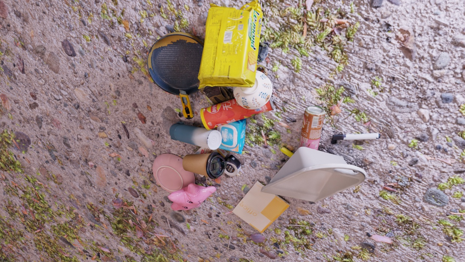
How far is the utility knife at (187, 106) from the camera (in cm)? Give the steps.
Edge pixels: (182, 90), (189, 119)
Real span across the line of sight ≈ 9.9 cm
Span in the image = sqrt((189 - 182)^2 + (119 - 90)^2) = 30 px
Focal length ≈ 330 px
Depth = focal length * real span / span in the image = 330 * 9.9 / 30 = 108.9 cm
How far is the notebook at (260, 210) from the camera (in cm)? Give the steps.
Edge pixels: (277, 195), (252, 227)
Real span across the line of sight ≈ 14.9 cm
Span in the image = sqrt((277 - 252)^2 + (227 - 195)^2) = 41 px
Depth = focal length * real span / span in the image = 330 * 14.9 / 41 = 119.9 cm
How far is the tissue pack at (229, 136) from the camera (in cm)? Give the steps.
Edge pixels: (240, 119), (240, 154)
Real span across the line of sight ≈ 11.3 cm
Span in the image = 154 - 119 = 35 px
Depth = focal length * real span / span in the image = 330 * 11.3 / 35 = 106.5 cm
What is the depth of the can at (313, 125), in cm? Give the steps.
Edge pixels: (316, 106), (308, 147)
Real span across the line of sight ≈ 12.5 cm
Span in the image = sqrt((316 - 308)^2 + (147 - 106)^2) = 42 px
Depth = focal length * real span / span in the image = 330 * 12.5 / 42 = 98.2 cm
